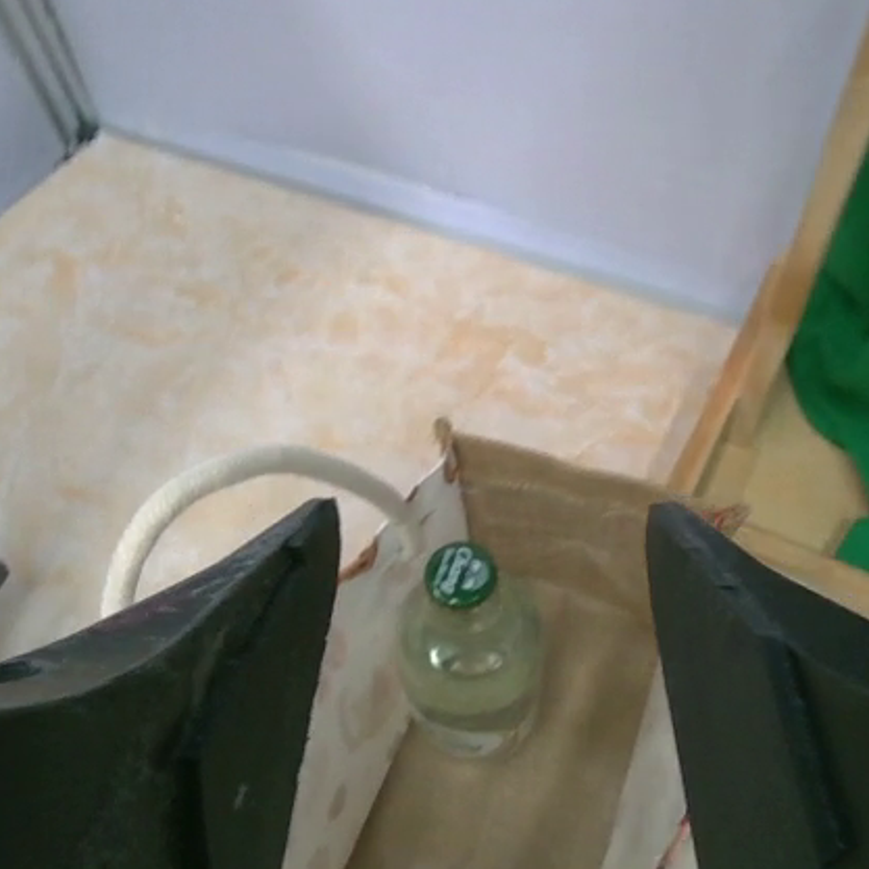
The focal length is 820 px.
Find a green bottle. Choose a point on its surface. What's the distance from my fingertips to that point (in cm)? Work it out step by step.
Where the fingertips would meet: pixel (494, 515), depth ≈ 14.9 cm
Green bottle: pixel (469, 628), depth ≈ 31.9 cm
Ahead = object depth − fingertip depth = 31.9 − 14.9 = 17.0 cm
Right of the fingertips ≈ -1.4 cm
Down from the fingertips ≈ 6.7 cm
Distance = √(ahead² + right² + down²) = √(17.0² + (-1.4)² + 6.7²) = 18.3 cm
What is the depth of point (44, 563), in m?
0.485
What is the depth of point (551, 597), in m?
0.470
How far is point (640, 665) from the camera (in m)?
0.448
